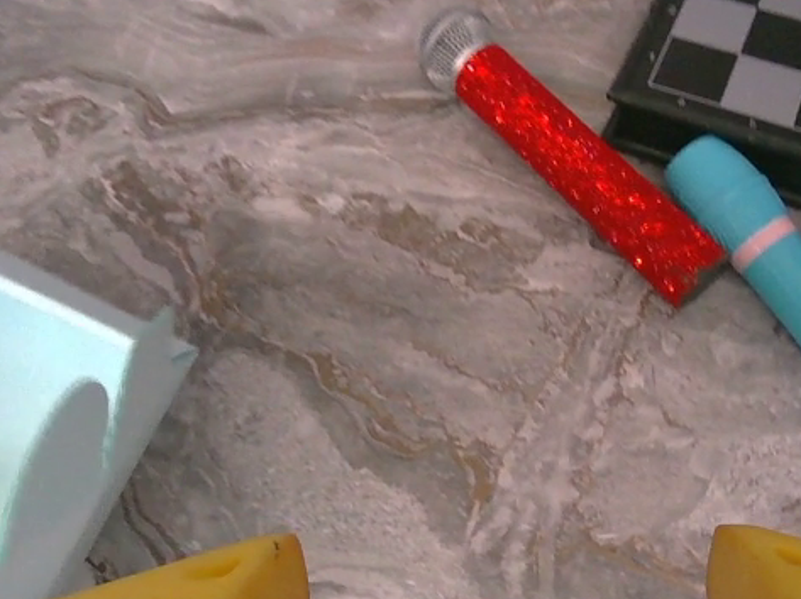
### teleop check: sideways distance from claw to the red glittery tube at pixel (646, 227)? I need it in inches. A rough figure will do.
3 to the right

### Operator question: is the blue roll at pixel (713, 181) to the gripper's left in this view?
No.

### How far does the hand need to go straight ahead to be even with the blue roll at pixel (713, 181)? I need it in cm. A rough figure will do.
27

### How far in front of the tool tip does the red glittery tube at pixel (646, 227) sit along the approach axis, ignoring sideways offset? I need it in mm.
255

